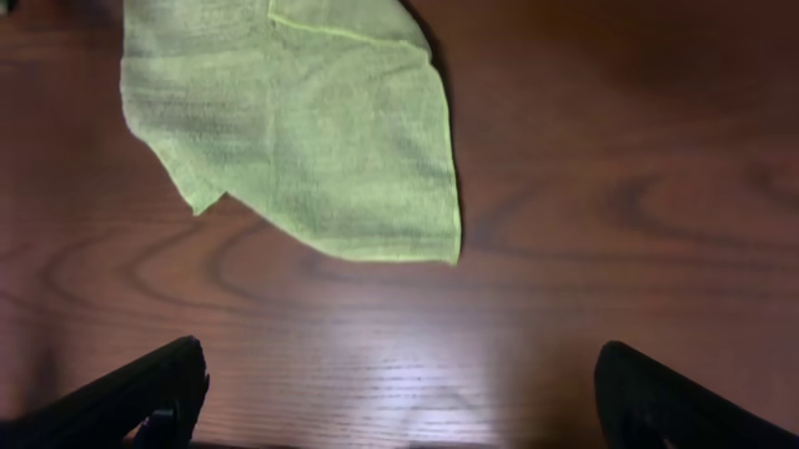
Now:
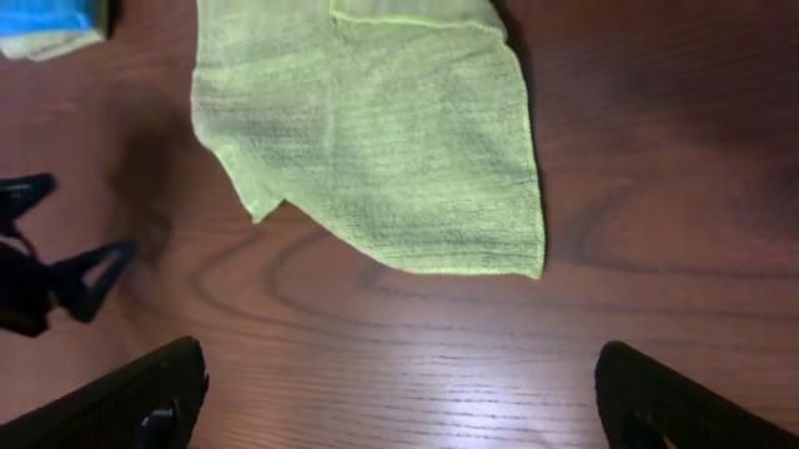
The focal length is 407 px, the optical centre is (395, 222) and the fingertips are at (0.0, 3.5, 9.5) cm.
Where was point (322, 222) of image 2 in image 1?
[265, 216]
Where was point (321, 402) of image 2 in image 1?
[266, 378]
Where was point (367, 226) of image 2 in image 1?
[308, 219]
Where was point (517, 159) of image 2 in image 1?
[439, 163]
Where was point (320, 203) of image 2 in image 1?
[263, 198]
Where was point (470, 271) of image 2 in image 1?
[399, 258]
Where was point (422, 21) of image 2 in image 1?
[358, 36]
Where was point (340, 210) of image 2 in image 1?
[282, 204]
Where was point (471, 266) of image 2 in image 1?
[400, 254]
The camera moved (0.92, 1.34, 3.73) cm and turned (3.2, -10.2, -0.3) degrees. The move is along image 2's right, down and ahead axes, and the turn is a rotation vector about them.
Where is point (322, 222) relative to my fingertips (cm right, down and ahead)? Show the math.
Same point in image 1: (265, 216)
Lens distortion: small
Without the rotation = (265, 216) rotated by (-3.2, 10.2, 0.3) degrees = (341, 238)
Parallax in x = 341 - 322 = 19 px
Pixels from centre = 341 - 395 = -54 px
Depth = (focal length × move right - pixels from centre × move ahead) / parallax = (407 × 0.92 - (-54) × 3.73) / 19 = (374.44 - (-201.42)) / 19 = 575.86 / 19 = 30.3 cm
Right of the camera = (x - centre x) × depth / focal length = (322 - 395) × 30.3 / 407 = -5.4 cm
Down from the camera = (y - centre y) × depth / focal length = (222 - 222) × 30.3 / 407 = 0.0 cm
From the fingertips = (right, down, depth) - fingertips = (-5.4, 0.0, 30.3) - (0.0, 3.5, 9.5) = (-5.4, -3.5, 20.8) cm
If I closed now, would that point be between the fingertips? no
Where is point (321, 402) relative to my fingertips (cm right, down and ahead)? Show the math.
Same point in image 1: (266, 378)
Lens distortion: small
Without the rotation = (266, 378) rotated by (-3.2, 10.2, 0.3) degrees = (339, 397)
Parallax in x = 339 - 321 = 18 px
Pixels from centre = 339 - 395 = -56 px
Depth = (focal length × move right - pixels from centre × move ahead) / parallax = (407 × 0.92 - (-56) × 3.73) / 18 = (374.44 - (-208.88)) / 18 = 583.32 / 18 = 32.4 cm
Right of the camera = (x - centre x) × depth / focal length = (321 - 395) × 32.4 / 407 = -5.9 cm
Down from the camera = (y - centre y) × depth / focal length = (402 - 222) × 32.4 / 407 = 14.3 cm
From the fingertips = (right, down, depth) - fingertips = (-5.9, 14.3, 32.4) - (0.0, 3.5, 9.5) = (-5.9, 10.8, 22.9) cm
If I closed now, would that point be between the fingertips? no
